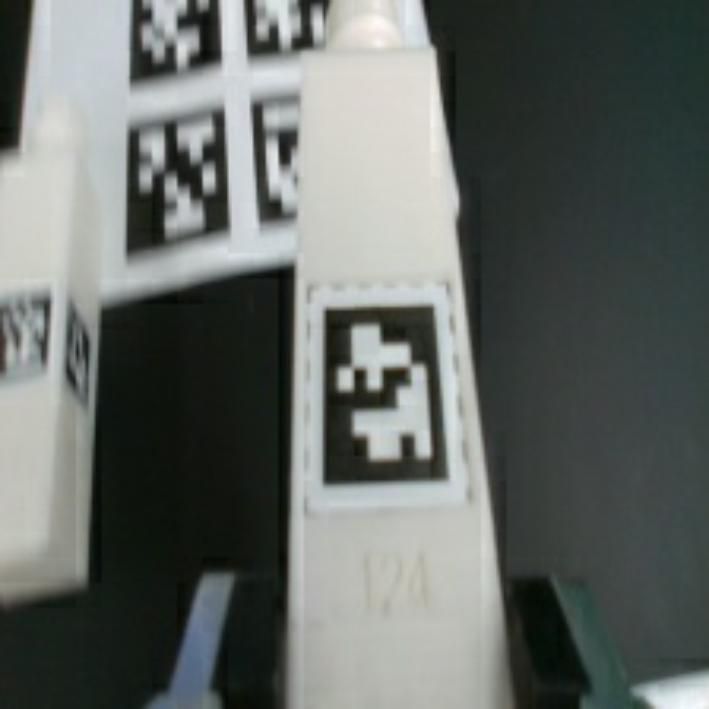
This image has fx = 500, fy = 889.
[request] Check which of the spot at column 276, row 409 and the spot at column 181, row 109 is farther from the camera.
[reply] The spot at column 181, row 109
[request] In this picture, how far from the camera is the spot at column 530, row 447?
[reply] Roughly 21.4 cm
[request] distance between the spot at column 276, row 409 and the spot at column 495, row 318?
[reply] Roughly 10.3 cm
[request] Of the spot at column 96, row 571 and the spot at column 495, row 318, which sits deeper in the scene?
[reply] The spot at column 495, row 318
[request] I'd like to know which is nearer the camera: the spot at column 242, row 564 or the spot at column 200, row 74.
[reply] The spot at column 242, row 564
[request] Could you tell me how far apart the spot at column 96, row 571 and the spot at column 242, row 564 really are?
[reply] Roughly 5.6 cm
